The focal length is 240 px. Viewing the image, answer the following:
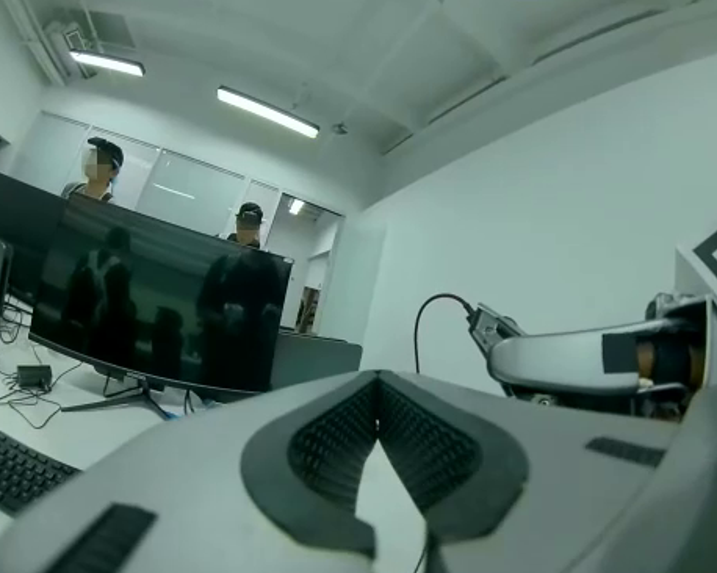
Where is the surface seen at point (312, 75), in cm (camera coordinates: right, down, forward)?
(-55.3, -225.8, 196.5)

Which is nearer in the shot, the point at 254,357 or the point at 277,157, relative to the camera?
the point at 254,357

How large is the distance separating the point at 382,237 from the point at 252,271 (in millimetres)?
2110

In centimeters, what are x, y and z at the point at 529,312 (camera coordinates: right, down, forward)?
(90.7, 16.0, 108.2)

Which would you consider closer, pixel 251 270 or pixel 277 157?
pixel 251 270

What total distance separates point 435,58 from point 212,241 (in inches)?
103.26

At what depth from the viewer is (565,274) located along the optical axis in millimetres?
930

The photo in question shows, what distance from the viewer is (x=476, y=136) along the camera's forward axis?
1.854 metres

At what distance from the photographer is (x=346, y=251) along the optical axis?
3212 millimetres

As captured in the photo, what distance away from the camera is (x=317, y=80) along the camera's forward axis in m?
2.203

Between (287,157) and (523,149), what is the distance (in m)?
2.746

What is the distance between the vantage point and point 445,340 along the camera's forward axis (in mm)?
1563

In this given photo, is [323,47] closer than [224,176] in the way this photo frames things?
Yes

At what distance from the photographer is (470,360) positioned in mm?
1360

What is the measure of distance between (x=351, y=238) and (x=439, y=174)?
1591 mm

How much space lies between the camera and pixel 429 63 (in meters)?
1.686

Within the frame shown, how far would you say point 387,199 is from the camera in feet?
8.636
